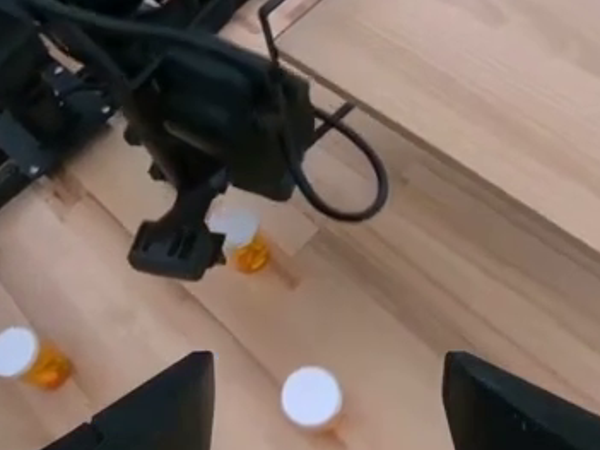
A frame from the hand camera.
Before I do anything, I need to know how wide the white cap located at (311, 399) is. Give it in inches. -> Approx. 2 in
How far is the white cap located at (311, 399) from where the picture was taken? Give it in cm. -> Approx. 42 cm
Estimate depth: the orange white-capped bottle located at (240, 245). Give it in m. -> Approx. 0.51 m
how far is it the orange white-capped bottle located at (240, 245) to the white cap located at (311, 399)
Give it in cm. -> Approx. 16 cm
